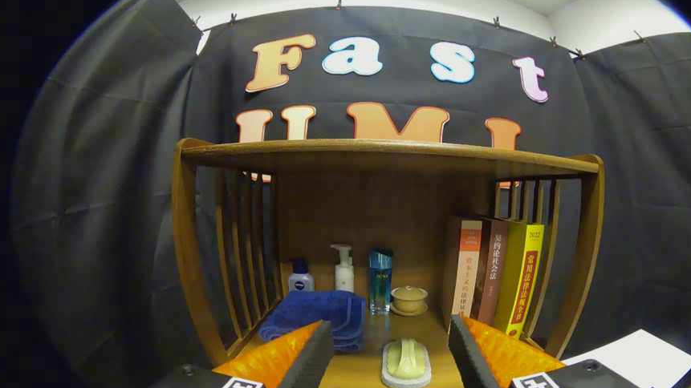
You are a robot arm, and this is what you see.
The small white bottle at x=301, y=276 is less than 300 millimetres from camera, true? No
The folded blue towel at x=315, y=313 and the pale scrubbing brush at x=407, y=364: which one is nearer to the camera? The pale scrubbing brush
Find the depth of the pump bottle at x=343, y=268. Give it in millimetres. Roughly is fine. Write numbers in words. Five hundred ninety-three millimetres
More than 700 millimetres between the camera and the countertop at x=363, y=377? No
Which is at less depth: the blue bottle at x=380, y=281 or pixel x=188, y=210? Pixel x=188, y=210
